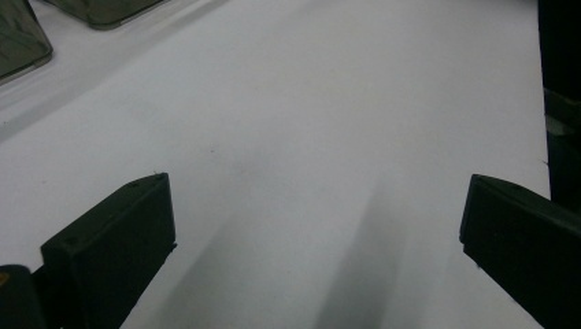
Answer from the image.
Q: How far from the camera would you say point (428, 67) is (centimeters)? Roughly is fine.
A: approximately 22 cm
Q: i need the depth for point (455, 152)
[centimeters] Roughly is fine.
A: approximately 17 cm
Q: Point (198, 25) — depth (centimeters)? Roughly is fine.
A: approximately 20 cm
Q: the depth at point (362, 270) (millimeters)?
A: approximately 121 mm
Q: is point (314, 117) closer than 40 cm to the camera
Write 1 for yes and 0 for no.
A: 1
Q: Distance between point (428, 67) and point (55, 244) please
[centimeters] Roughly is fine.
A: approximately 23 cm
